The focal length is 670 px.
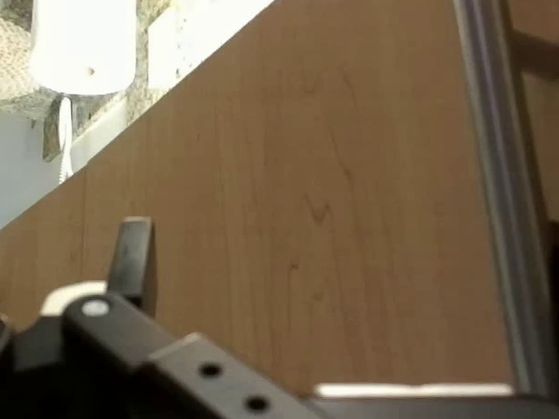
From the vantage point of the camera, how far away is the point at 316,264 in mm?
272

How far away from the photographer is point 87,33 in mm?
938

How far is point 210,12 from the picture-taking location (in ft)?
3.158

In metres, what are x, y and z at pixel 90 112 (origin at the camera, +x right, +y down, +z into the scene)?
(-0.388, -0.200, 1.327)

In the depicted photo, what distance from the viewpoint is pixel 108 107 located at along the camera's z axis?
126.1cm

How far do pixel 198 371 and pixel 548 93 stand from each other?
156 millimetres

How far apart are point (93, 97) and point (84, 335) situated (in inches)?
50.54

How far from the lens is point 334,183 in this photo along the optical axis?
270 millimetres

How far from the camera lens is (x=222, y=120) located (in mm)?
345

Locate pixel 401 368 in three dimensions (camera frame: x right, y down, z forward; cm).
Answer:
(4.1, 5.4, 23.3)

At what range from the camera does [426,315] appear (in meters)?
0.227

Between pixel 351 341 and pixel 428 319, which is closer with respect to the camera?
pixel 428 319

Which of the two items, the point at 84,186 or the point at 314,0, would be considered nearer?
the point at 314,0

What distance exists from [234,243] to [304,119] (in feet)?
0.232

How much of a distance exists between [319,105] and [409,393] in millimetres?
197

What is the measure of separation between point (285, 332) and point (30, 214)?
0.379 m

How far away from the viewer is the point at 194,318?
33.9cm

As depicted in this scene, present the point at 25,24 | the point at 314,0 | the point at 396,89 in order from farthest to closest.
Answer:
the point at 25,24, the point at 314,0, the point at 396,89

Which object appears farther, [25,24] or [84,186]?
[25,24]

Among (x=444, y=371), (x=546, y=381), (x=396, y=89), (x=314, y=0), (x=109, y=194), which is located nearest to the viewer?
(x=546, y=381)

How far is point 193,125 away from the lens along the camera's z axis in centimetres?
36.6

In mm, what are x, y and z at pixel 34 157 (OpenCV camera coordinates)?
(-598, -127, 1577)

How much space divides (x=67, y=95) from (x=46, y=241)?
0.948 m
